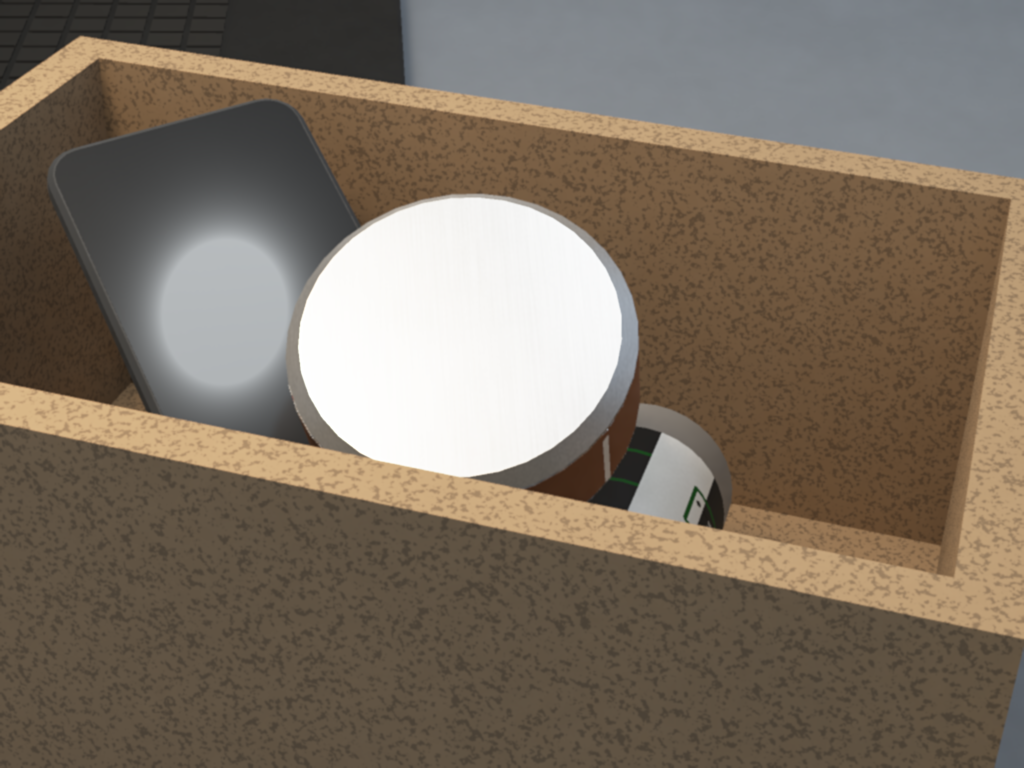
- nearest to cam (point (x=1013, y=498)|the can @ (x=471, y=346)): point (x=1013, y=498)
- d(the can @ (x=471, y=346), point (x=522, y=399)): 0.7 in
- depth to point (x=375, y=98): 20.4 in
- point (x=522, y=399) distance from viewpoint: 16.1 in
